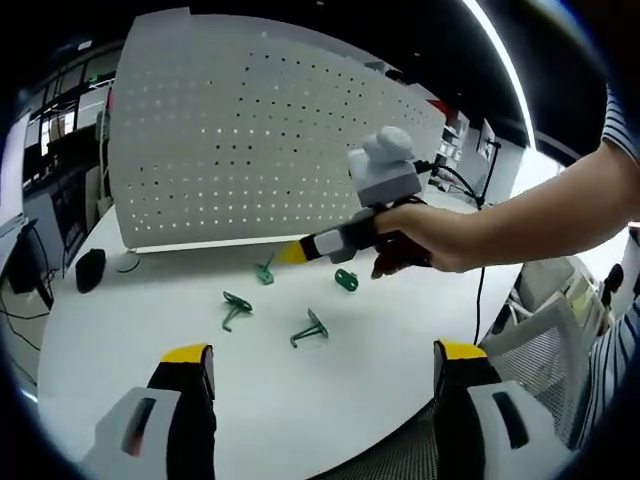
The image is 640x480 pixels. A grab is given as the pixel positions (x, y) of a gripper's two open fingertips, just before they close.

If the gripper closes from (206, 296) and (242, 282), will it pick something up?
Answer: No

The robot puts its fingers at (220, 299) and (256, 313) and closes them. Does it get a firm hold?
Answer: Yes

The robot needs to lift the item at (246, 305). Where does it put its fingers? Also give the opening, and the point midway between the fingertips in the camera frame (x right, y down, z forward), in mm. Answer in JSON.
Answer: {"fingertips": [[235, 292], [238, 324]], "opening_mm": 57, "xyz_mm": [-110, 79, 251]}

